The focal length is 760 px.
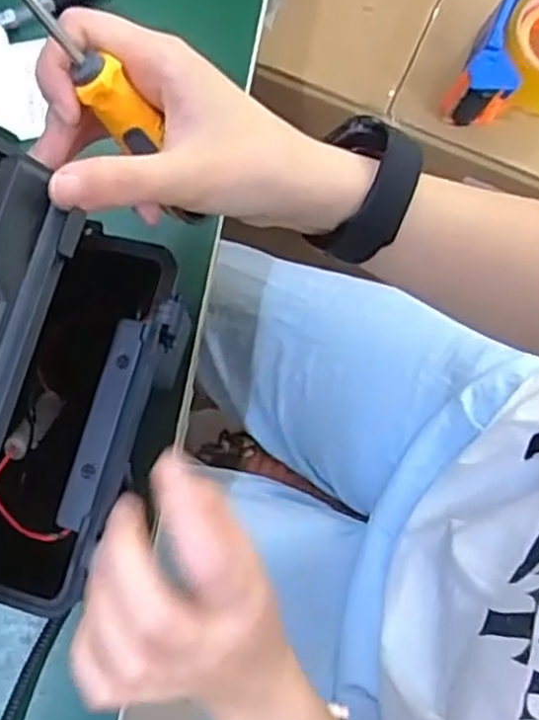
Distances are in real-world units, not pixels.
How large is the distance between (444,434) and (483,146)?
283mm

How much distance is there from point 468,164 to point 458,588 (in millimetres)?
393

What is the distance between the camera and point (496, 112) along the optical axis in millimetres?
711

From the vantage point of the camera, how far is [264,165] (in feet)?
1.071

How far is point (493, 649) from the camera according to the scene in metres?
0.390

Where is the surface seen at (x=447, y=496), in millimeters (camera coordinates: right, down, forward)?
(119, 95, 541)

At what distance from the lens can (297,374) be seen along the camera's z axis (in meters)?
0.645

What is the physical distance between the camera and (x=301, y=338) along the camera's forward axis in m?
0.637

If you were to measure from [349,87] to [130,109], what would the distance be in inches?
17.60

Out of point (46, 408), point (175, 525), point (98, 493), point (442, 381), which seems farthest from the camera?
point (442, 381)

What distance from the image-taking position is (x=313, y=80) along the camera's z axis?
71.1 cm

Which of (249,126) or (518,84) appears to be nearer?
(249,126)

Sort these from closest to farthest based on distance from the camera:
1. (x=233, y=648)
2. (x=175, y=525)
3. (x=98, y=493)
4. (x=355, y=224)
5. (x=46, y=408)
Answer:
(x=175, y=525) < (x=233, y=648) < (x=98, y=493) < (x=355, y=224) < (x=46, y=408)

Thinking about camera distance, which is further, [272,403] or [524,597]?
[272,403]

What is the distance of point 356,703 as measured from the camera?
0.515 m

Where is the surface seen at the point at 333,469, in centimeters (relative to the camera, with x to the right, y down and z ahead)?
(5.1, 9.4, 65.0)

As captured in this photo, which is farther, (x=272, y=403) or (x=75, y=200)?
(x=272, y=403)

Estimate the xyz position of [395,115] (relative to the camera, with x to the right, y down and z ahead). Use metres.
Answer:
(0.108, -0.216, 0.717)

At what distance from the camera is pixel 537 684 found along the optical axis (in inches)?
12.89

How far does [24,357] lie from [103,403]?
64 mm

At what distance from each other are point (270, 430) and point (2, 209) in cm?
41.6

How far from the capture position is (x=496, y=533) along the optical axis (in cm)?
49.0

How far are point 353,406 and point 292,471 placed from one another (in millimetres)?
85
